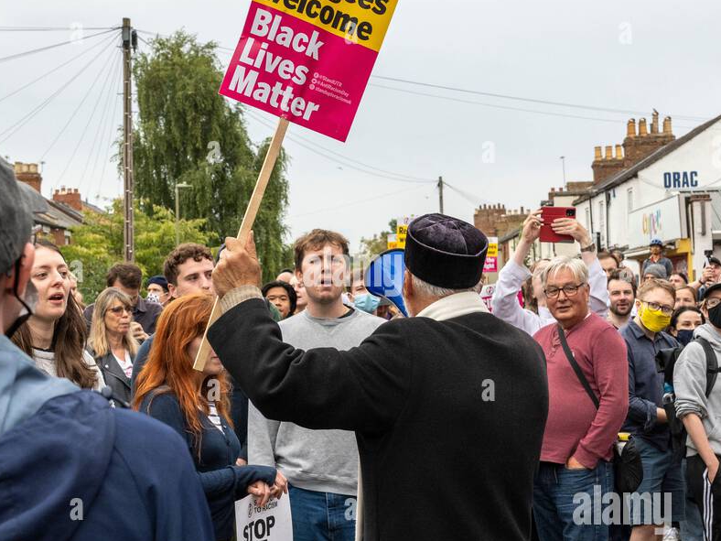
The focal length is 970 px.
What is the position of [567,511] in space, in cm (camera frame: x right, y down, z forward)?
(123, 143, 570)

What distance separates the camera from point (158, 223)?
33.7 meters

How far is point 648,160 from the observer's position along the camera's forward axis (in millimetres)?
39124

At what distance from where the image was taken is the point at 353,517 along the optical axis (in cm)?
453

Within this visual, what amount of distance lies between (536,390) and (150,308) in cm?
693

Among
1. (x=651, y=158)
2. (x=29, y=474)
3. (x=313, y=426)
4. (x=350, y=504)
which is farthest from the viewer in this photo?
(x=651, y=158)

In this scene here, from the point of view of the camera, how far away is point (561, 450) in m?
5.77

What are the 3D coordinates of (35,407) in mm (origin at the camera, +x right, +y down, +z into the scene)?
(-481, 203, 1419)

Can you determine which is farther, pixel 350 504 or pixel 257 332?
pixel 350 504

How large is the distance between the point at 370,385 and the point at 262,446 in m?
2.24

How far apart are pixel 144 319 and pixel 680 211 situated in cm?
2753

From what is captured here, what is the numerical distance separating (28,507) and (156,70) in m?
37.2

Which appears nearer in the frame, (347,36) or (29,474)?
(29,474)

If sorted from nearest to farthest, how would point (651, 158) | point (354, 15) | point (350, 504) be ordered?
point (354, 15) → point (350, 504) → point (651, 158)

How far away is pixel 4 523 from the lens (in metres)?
1.32

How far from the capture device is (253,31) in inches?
133

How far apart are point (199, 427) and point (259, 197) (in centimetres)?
149

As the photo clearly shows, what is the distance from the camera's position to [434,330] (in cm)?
287

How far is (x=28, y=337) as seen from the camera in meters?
3.98

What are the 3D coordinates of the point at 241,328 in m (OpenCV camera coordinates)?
(-0.34, 0.16, 2.71)

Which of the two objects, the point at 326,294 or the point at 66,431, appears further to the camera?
the point at 326,294

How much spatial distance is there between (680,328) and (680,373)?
86.8 inches

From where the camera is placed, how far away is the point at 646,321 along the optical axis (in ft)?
23.9
